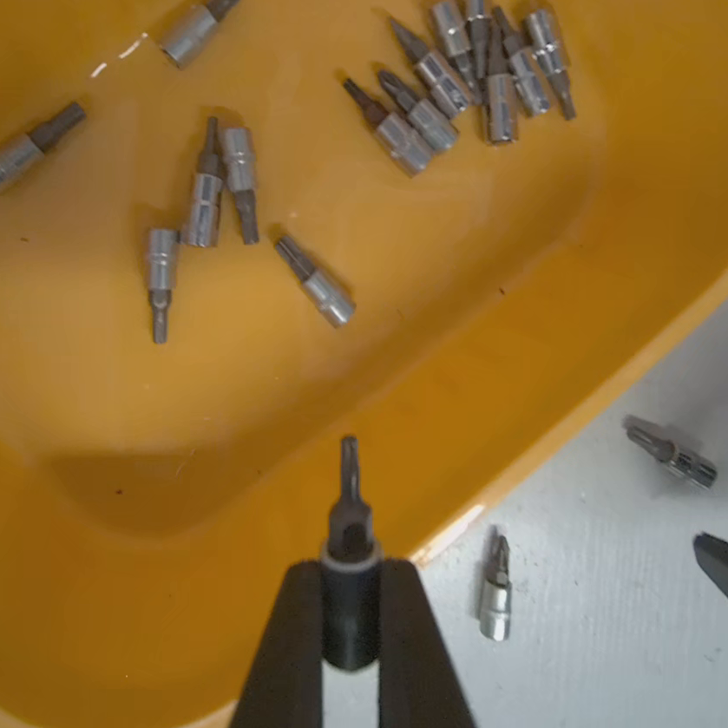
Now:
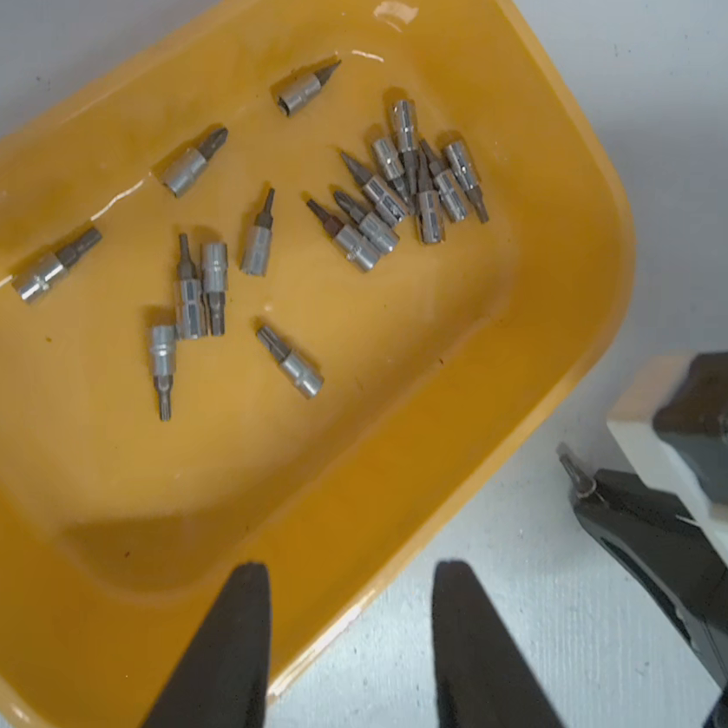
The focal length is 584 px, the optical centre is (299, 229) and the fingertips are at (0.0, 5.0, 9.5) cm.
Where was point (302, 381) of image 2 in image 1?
[329, 305]
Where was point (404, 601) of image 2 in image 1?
[443, 567]
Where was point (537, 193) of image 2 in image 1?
[644, 83]
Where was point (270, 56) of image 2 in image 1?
out of view
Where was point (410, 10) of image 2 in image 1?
out of view
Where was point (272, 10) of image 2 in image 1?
out of view
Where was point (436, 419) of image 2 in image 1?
[494, 365]
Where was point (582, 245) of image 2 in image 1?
[702, 153]
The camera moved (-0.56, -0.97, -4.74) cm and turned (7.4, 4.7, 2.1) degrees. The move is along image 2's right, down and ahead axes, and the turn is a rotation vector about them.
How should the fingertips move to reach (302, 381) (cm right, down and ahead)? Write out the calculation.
Match in image 1: (329, 305)
Lens distortion: small
Without the rotation = (329, 305) rotated by (-7.4, -4.7, -2.1) degrees = (285, 383)
Shift in x = 285 - 302 = -17 px
Pixels from centre = 285 - 299 = -14 px
Depth = (focal length * move right - pixels from centre * move ahead) / shift = (584 * (-0.56) - (-14) * (-4.74)) / (-17) = (-327.04 - 66.36) / (-17) = -393.4 / (-17) = 23.1 cm
Right of the camera: about 0.1 cm
Down from the camera: about 5.6 cm
From the fingertips = (right, down, depth) - fingertips = (0.1, 5.6, 23.1) - (0.0, 5.0, 9.5) = (0.1, 0.6, 13.6) cm
Between the fingers? no
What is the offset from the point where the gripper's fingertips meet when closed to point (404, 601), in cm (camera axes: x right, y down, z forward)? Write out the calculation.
Match in image 1: (443, 567)
Lens distortion: small, but non-square pixels can throw off triangulation
Depth: about 25.2 cm
Right of the camera: about 4.4 cm
Down from the camera: about 15.0 cm
From the fingertips = (right, down, depth) - fingertips = (4.4, 15.0, 25.2) - (0.0, 5.0, 9.5) = (4.4, 10.0, 15.7) cm
Between the fingers? no
